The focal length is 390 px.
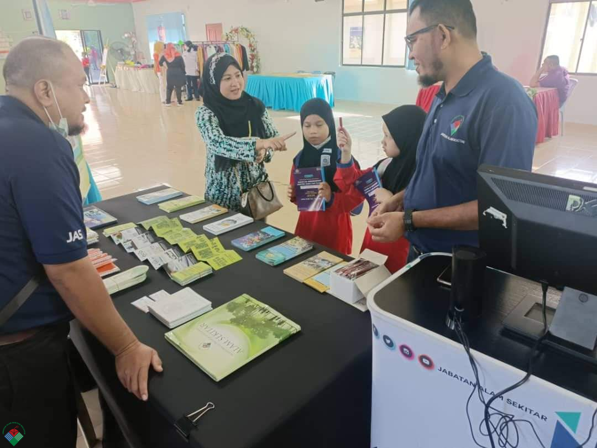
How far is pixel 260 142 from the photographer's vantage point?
2.00 metres

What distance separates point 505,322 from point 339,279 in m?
0.50

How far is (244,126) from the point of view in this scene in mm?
2174

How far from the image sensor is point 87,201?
2451 millimetres

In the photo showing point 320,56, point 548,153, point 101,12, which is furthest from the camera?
point 101,12

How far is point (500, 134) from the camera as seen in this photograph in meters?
1.11

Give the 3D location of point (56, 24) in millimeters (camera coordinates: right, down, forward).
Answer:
(-9622, -7951, 15586)

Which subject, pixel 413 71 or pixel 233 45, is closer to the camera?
pixel 413 71

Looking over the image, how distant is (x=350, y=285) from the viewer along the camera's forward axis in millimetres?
1195

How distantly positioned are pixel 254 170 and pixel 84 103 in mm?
1135

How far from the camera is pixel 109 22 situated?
658 inches

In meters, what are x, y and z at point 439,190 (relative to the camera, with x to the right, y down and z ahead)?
(0.48, -0.11, 1.33)

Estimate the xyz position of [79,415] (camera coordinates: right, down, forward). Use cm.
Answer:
(-83, 72, 148)

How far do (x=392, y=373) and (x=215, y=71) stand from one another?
5.70ft

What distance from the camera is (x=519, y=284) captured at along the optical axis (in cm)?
99

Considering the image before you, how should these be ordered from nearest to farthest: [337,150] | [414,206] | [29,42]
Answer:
[29,42], [414,206], [337,150]

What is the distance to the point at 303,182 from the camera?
6.22 ft

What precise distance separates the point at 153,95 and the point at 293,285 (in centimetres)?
1306

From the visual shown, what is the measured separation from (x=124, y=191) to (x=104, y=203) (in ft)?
8.22

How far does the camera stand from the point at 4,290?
0.91m

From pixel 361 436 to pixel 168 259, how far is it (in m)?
0.89

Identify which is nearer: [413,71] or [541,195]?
[541,195]

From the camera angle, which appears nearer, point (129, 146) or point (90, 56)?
point (129, 146)
